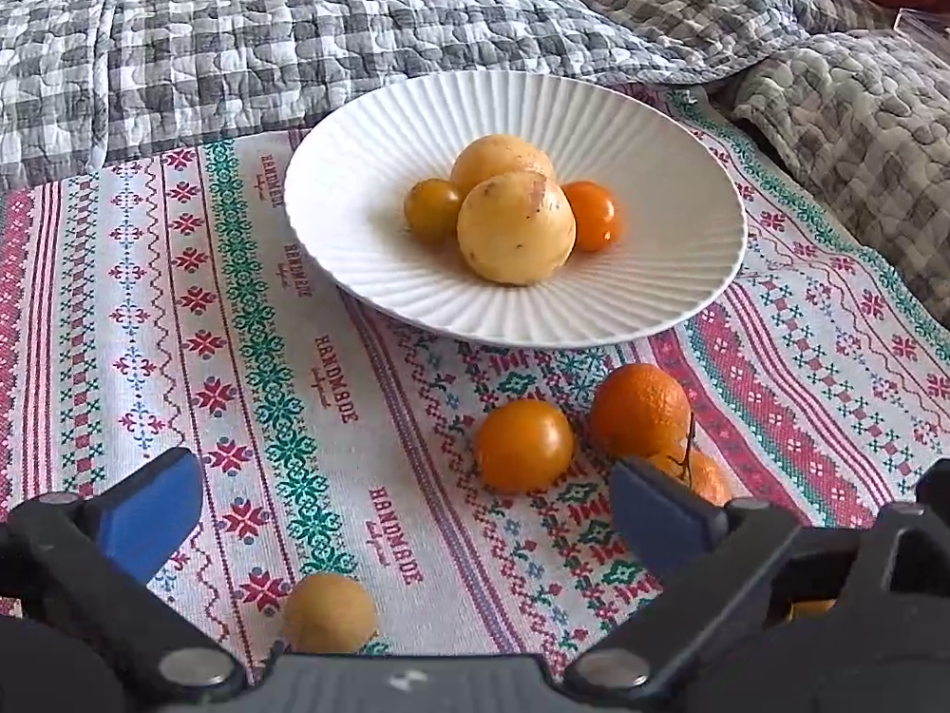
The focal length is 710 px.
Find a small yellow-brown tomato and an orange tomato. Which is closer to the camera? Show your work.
Small yellow-brown tomato: at (433, 208), depth ≈ 31.3 cm
Orange tomato: at (523, 446), depth ≈ 23.8 cm
Compare the depths: 23.8 < 31.3
Answer: orange tomato
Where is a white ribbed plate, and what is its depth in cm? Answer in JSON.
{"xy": [666, 218], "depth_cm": 32.6}
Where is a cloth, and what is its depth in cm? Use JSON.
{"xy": [1, 362], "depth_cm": 28.3}
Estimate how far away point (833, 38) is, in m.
0.423
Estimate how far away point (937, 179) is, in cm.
32.3
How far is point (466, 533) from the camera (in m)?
0.237
